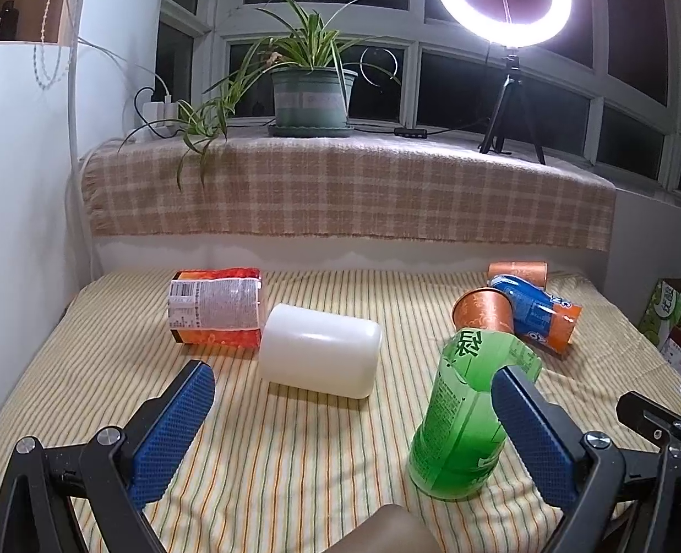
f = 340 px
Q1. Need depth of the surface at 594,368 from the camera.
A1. 12.3 inches.

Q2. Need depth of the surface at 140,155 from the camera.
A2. 16.2 inches.

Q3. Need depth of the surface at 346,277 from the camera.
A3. 19.8 inches.

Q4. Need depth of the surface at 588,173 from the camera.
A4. 20.0 inches.

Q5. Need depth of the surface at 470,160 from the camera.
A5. 17.5 inches.

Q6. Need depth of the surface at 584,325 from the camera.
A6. 15.6 inches.

